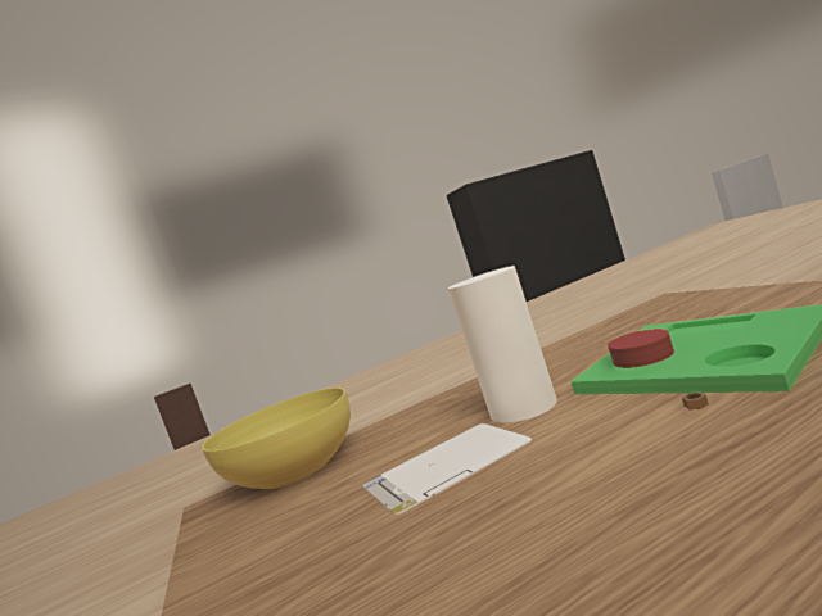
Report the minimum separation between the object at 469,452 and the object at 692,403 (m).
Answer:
0.078 m
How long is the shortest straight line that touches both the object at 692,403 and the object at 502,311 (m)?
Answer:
0.078 m
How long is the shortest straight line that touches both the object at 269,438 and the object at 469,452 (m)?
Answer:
0.044 m
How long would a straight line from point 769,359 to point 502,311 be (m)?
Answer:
0.137 m
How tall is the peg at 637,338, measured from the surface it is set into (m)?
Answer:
0.013 m
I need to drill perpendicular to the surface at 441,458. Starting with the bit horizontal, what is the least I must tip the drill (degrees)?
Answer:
90°
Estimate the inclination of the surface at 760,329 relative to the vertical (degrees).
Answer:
90°
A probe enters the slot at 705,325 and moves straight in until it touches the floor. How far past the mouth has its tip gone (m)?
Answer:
0.004 m
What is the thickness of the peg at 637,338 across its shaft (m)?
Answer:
0.037 m
